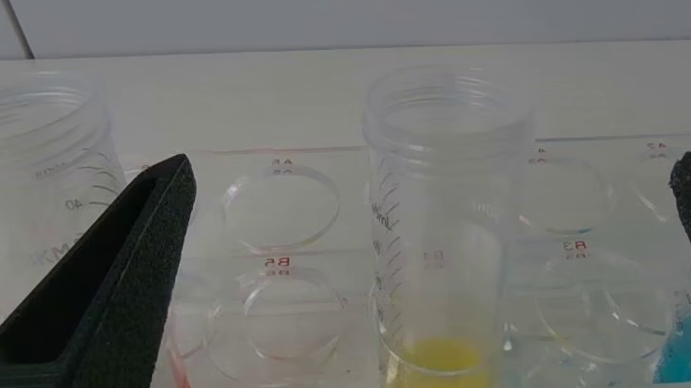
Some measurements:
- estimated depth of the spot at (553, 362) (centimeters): 20.3
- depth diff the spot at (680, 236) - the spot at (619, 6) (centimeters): -9.1
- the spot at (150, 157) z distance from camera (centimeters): 28.6
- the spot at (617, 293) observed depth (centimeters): 22.3
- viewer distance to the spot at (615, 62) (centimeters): 33.2
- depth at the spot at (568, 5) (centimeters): 33.3
